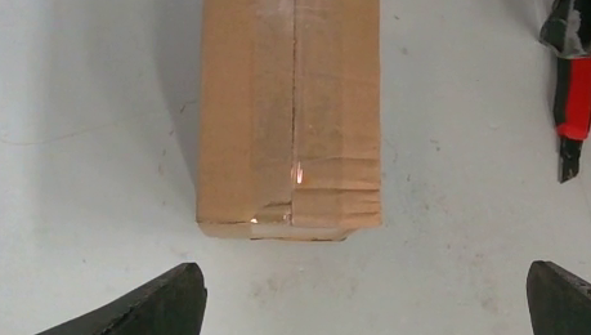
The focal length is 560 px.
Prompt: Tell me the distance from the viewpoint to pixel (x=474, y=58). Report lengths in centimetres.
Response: ~45.9cm.

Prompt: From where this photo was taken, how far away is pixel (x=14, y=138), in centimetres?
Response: ~40.3cm.

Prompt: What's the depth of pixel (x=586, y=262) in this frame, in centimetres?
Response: ~43.9cm.

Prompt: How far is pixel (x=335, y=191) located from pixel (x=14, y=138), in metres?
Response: ~0.236m.

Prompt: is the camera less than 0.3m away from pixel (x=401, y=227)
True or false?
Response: False.

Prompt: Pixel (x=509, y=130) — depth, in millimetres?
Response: ~451mm.

